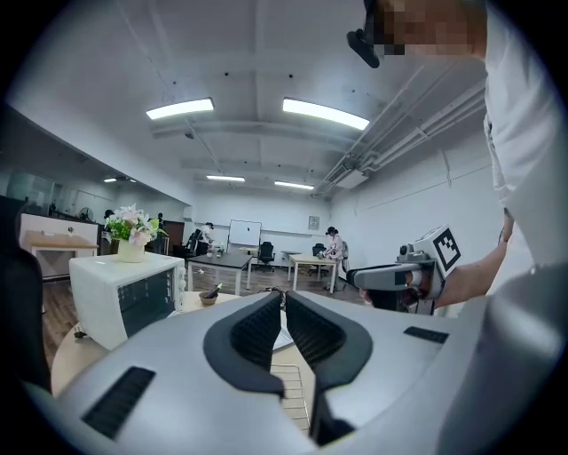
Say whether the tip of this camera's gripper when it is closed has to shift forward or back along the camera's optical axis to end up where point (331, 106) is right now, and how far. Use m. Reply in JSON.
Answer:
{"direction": "forward", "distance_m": 1.202}

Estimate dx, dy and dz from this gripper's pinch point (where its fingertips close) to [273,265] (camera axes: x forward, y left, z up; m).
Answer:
(4.770, 0.423, -1.357)

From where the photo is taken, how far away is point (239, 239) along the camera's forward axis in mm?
4747

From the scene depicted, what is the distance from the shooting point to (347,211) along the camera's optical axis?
418.0cm

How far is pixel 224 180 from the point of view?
15.115 feet

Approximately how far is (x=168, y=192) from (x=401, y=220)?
605.7 cm

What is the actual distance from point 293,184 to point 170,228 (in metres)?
4.79

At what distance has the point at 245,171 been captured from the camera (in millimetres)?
3990

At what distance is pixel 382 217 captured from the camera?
8.886ft

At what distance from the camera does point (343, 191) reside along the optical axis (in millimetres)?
4522

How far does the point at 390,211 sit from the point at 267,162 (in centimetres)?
348.0

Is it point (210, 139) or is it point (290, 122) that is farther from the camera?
point (210, 139)

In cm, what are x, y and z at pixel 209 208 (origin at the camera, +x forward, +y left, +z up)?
(478.4, 296.2, 75.3)

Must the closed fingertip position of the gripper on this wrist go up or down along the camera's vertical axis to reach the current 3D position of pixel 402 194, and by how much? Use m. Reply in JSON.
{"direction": "up", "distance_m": 0.737}

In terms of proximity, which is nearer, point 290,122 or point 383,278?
point 383,278

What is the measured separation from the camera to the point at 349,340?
4.5 centimetres

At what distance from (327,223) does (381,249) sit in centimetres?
276.9

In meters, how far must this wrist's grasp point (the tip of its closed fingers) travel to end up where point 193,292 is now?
0.95

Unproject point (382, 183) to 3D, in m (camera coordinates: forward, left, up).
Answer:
(2.709, -2.357, 1.063)

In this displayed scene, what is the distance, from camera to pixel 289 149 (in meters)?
3.15

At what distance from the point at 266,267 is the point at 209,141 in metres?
4.32

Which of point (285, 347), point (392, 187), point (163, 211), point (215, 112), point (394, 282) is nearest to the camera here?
point (394, 282)

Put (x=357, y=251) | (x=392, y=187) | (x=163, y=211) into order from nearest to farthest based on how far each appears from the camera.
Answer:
(x=392, y=187) < (x=357, y=251) < (x=163, y=211)

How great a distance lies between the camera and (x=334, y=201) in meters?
5.14

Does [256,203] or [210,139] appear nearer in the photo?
[210,139]

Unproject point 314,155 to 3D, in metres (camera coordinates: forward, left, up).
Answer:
(3.247, -0.788, 1.927)

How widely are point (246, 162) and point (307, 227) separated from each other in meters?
3.21
